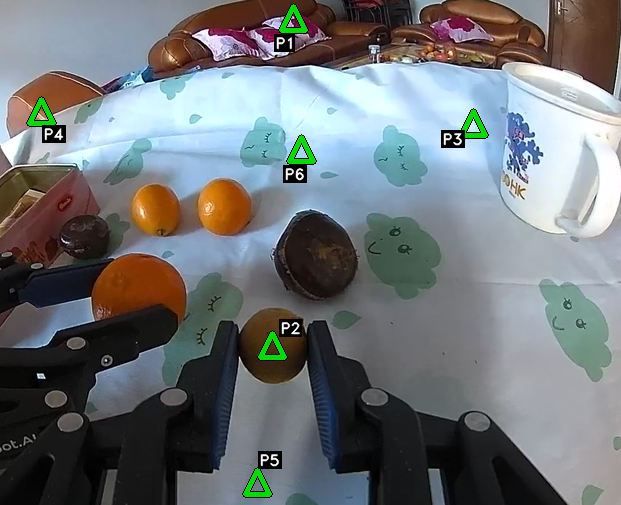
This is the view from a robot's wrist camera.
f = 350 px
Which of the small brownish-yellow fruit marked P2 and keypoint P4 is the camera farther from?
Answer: Keypoint P4
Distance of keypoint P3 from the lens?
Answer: 26.5 centimetres
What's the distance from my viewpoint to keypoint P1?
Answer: 251.8 centimetres
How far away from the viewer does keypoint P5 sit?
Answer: 11.2 centimetres
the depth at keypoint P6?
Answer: 29.5 centimetres
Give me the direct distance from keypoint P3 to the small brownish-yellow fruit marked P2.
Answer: 26.3 centimetres
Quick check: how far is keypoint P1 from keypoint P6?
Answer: 296.1 centimetres
